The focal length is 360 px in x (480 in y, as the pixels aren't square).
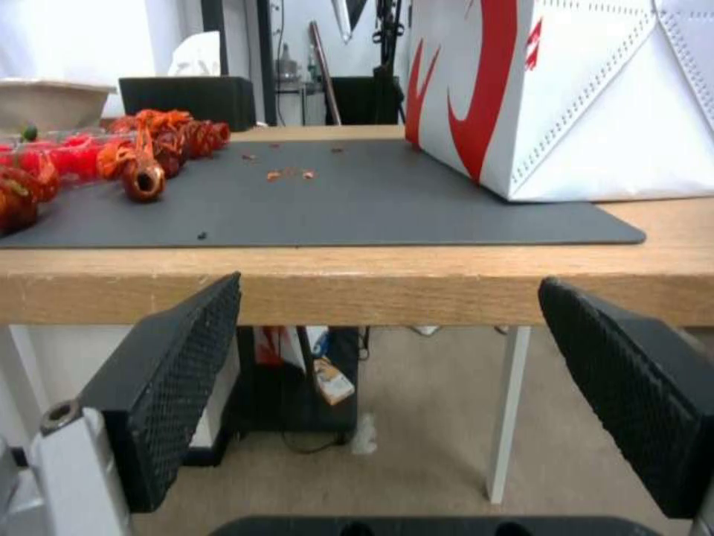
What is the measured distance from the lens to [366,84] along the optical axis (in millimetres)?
2664

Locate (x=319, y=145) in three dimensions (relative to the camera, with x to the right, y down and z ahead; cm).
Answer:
(-5.6, -13.0, 51.5)

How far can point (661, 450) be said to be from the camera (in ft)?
0.237

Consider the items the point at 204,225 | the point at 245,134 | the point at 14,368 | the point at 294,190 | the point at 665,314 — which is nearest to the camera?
the point at 665,314

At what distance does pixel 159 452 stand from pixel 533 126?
0.824ft

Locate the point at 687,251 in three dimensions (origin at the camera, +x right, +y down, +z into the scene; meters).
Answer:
(0.170, -0.006, 0.184)

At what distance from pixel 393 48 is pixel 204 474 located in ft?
5.704

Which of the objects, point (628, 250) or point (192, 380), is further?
point (628, 250)

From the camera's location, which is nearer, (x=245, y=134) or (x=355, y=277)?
(x=355, y=277)

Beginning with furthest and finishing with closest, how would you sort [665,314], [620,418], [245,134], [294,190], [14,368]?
[14,368] > [245,134] > [294,190] > [665,314] > [620,418]

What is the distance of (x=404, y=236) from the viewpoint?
20.8 centimetres

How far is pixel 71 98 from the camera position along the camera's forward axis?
0.473 m

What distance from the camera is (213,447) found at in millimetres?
1084

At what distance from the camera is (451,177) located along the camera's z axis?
1.081ft

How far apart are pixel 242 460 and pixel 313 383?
27.9 centimetres

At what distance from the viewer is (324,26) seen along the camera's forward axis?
8.614ft

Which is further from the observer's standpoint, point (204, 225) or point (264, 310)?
point (204, 225)

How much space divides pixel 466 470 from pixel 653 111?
967 millimetres

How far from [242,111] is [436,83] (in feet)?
1.580

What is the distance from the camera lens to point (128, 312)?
0.183 meters

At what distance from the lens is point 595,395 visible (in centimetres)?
9.2

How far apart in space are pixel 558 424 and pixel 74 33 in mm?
1507

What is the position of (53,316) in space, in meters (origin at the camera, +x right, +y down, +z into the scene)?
(-0.159, 0.020, 0.186)
